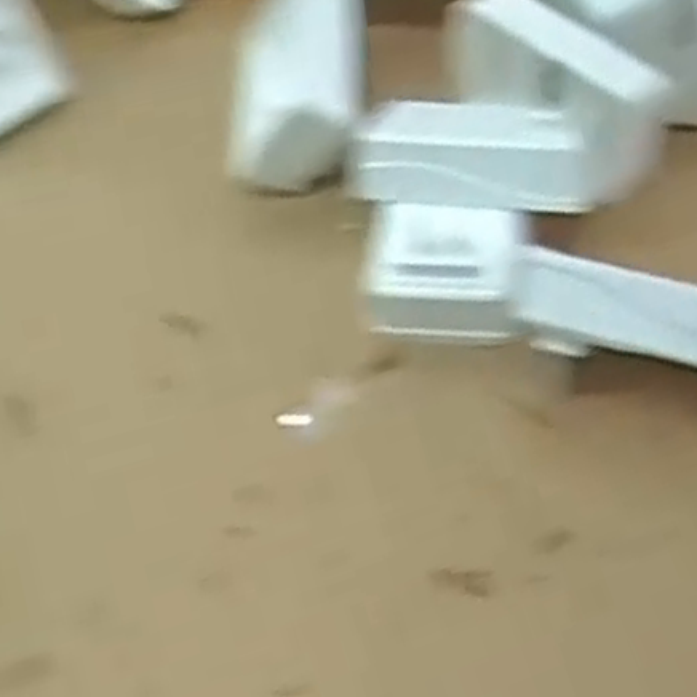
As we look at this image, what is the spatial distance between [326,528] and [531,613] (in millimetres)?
74

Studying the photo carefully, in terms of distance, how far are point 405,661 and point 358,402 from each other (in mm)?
99

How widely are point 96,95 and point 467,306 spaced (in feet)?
0.746

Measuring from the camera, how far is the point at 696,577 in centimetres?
38.7

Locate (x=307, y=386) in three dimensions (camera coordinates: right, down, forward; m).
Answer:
(-0.015, 0.014, 0.453)

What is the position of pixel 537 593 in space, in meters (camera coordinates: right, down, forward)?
(0.061, 0.079, 0.398)

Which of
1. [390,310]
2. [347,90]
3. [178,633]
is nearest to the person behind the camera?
[178,633]

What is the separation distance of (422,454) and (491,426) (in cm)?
2.6

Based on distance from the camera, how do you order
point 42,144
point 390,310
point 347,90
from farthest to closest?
point 42,144
point 347,90
point 390,310

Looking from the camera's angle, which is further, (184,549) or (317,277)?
(317,277)

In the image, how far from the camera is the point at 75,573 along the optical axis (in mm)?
421

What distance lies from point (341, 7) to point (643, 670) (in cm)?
29.2

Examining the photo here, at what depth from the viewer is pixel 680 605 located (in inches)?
15.17

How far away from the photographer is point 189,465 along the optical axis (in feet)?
1.438

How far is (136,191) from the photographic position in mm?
536

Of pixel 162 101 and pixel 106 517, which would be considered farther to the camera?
pixel 162 101

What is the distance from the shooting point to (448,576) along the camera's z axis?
40.7cm

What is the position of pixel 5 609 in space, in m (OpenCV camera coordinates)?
(-0.113, 0.086, 0.415)

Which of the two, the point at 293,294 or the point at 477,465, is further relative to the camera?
the point at 293,294

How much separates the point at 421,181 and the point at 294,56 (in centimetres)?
8.3

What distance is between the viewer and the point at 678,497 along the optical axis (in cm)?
40.2

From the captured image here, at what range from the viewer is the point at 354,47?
0.506 meters

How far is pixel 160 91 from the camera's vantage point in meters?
0.560
